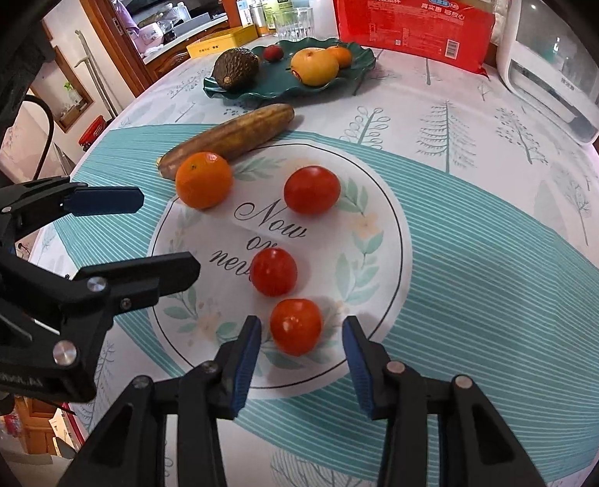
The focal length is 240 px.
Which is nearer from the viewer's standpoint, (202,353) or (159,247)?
(202,353)

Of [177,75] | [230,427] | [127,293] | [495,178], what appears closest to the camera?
[127,293]

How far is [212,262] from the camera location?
6.25 inches

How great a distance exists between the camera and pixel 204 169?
0.509 ft

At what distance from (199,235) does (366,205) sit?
126 mm

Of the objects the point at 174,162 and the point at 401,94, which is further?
the point at 401,94

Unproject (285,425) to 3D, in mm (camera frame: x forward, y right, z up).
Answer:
(105, -8, -104)

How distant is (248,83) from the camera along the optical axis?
25.6 cm

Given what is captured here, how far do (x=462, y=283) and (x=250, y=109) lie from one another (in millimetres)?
273

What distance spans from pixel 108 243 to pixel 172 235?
0.324 ft

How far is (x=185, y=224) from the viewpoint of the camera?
179 mm

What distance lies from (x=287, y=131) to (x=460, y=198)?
0.166 m

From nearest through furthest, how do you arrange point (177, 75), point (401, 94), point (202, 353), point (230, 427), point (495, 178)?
1. point (230, 427)
2. point (202, 353)
3. point (495, 178)
4. point (401, 94)
5. point (177, 75)

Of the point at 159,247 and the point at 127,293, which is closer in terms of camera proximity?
the point at 127,293

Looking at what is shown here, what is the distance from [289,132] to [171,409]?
0.226m

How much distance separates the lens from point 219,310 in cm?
14.3

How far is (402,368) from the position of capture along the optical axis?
2.76 inches

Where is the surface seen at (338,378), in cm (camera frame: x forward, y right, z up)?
(11.5, 2.2, -7.5)

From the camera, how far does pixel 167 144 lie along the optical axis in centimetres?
24.6

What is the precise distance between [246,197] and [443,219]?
150 mm

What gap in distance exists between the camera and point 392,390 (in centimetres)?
6.3

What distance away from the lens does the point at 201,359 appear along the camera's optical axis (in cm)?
12.9

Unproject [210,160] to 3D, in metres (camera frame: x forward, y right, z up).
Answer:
(0.159, -0.066, 0.062)
